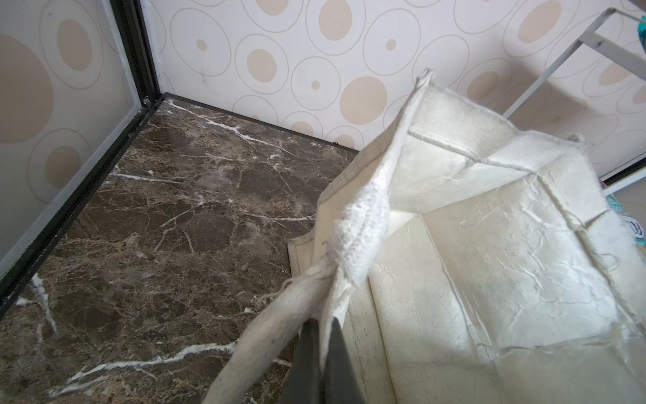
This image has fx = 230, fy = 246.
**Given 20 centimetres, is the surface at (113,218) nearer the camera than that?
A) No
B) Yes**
A

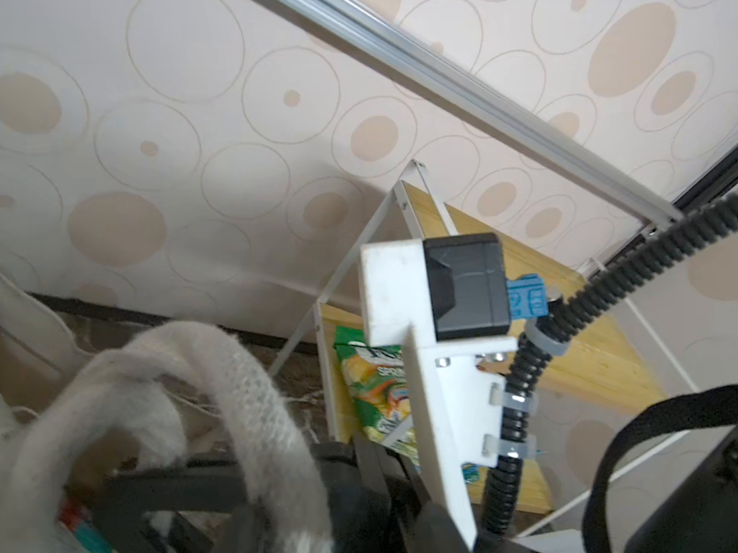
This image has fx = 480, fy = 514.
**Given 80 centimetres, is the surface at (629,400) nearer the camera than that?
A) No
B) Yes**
B

